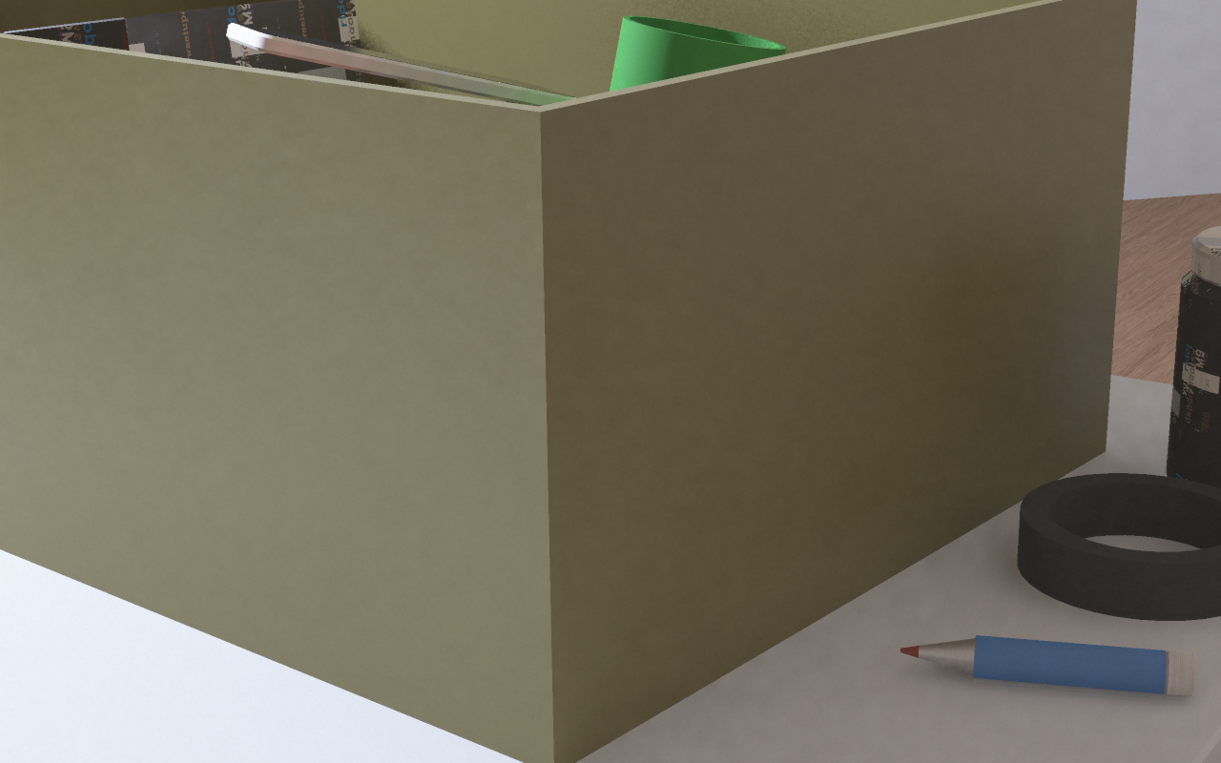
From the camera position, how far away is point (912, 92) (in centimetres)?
75.0

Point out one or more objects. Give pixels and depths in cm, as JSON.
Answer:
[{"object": "phone", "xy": [392, 66], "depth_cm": 91.1}, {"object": "marker", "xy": [1065, 664], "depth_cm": 70.5}]

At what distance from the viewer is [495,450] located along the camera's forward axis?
25.02 inches

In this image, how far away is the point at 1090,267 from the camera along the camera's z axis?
0.90m

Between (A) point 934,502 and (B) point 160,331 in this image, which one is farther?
(A) point 934,502

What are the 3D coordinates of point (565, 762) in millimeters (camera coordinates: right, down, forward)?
(-15, 126, 659)

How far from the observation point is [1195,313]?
85.7cm

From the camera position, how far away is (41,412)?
79.9 centimetres

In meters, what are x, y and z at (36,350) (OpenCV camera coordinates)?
(-0.228, -0.012, 0.791)

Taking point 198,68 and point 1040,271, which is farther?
point 1040,271

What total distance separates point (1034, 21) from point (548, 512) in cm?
32.8

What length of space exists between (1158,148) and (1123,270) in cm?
69.9

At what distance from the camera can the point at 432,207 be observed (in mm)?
627

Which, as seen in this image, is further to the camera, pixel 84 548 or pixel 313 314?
pixel 84 548

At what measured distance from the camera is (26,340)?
794 millimetres

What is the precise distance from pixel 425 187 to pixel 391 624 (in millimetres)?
160

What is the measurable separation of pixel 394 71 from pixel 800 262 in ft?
0.91

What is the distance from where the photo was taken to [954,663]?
716 mm
